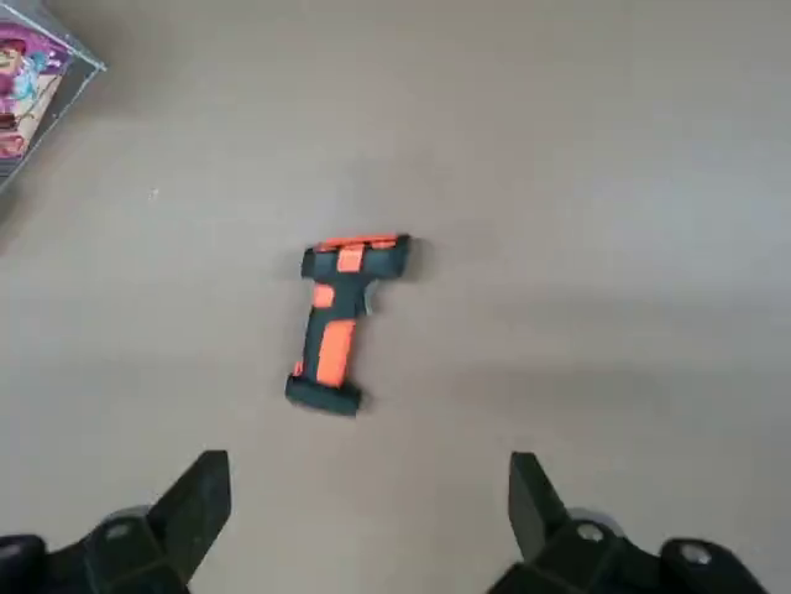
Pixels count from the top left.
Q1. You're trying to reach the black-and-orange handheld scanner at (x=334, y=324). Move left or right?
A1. left

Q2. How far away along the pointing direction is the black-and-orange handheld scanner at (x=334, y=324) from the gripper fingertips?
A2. 0.34 m

